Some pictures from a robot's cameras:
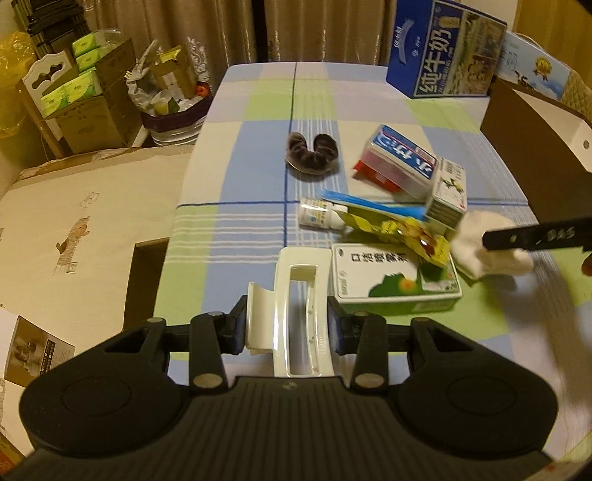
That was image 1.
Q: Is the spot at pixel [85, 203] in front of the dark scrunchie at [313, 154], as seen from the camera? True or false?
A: False.
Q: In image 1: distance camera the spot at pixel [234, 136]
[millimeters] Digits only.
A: 376
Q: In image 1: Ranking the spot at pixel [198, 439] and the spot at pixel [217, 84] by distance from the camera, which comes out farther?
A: spot at pixel [217, 84]
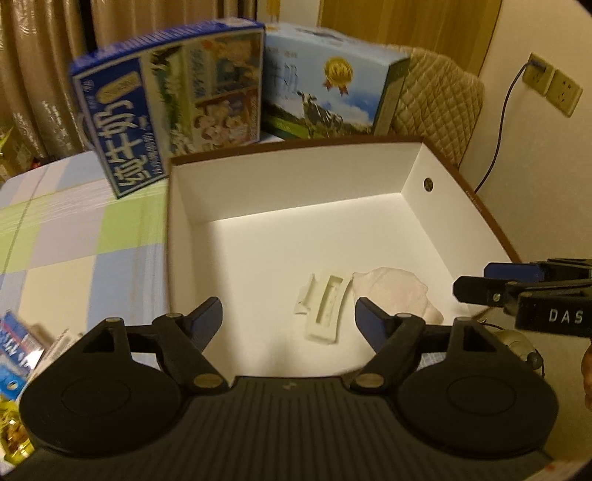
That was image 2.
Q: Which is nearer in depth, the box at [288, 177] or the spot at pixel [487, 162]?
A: box at [288, 177]
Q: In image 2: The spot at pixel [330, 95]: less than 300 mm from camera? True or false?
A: False.
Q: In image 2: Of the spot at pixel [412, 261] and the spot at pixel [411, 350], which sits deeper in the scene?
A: spot at pixel [412, 261]
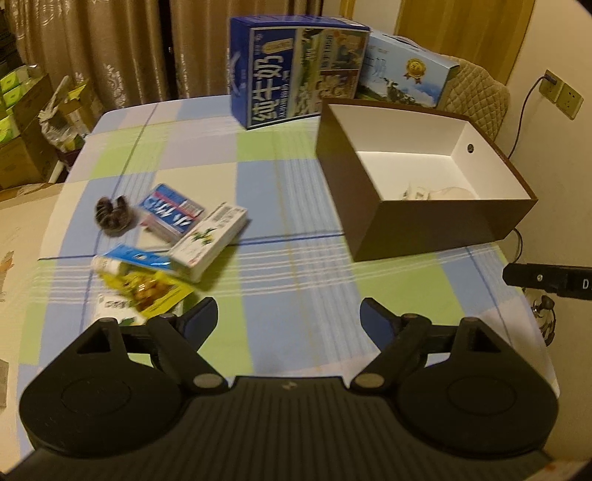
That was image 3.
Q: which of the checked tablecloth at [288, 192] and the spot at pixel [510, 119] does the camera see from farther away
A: spot at pixel [510, 119]
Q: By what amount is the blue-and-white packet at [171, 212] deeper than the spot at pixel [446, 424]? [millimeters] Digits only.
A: 283
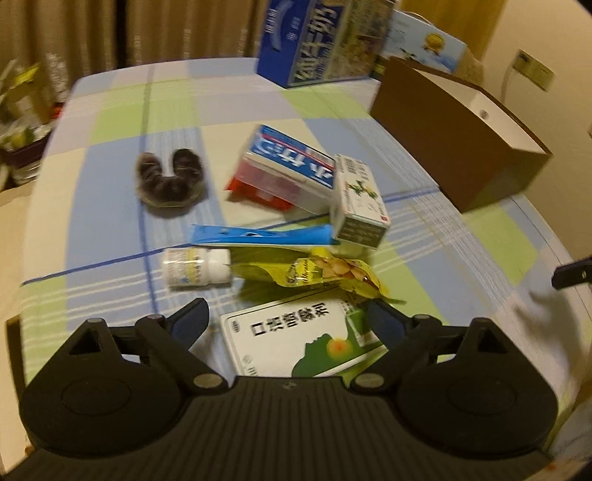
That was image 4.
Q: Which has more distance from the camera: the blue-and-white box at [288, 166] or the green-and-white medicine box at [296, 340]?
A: blue-and-white box
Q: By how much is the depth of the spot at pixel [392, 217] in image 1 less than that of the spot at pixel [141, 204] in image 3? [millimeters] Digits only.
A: 69
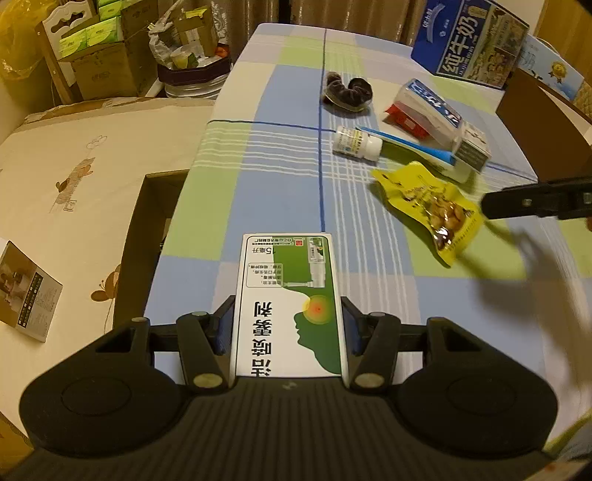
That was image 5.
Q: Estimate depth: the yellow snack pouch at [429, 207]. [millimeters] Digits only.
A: 217
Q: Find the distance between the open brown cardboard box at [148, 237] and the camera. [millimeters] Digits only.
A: 410
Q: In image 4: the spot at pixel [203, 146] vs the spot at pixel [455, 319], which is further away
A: spot at pixel [203, 146]
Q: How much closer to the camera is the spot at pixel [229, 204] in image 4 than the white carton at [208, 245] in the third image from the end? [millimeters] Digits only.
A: 61
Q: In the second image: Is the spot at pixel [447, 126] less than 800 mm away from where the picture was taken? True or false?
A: True.
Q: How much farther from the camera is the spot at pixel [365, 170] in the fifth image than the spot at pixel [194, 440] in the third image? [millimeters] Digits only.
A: 221
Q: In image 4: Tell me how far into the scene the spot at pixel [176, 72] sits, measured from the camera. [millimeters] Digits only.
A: 410
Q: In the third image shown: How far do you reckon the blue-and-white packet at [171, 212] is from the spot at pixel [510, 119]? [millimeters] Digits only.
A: 1056
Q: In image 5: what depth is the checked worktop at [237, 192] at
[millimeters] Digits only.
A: 230
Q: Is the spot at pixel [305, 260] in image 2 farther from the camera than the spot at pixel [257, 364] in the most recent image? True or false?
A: True.
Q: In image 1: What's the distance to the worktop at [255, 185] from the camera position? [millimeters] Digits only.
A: 317
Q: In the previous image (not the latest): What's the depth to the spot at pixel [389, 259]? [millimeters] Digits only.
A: 246
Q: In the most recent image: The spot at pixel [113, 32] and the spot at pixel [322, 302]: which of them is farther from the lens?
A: spot at pixel [113, 32]
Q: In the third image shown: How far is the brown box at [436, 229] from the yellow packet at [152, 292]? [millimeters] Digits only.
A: 357
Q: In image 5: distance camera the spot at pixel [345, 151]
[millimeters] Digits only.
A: 264
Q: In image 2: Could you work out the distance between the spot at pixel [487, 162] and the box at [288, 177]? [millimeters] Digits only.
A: 645
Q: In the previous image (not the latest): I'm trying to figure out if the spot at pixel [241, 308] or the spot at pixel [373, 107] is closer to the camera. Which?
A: spot at pixel [241, 308]
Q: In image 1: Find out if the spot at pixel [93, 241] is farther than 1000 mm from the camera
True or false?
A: False.
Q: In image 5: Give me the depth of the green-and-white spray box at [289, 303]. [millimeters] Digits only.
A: 135
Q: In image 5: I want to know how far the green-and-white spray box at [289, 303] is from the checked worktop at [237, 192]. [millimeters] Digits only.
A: 126
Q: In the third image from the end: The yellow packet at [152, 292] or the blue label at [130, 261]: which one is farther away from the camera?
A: blue label
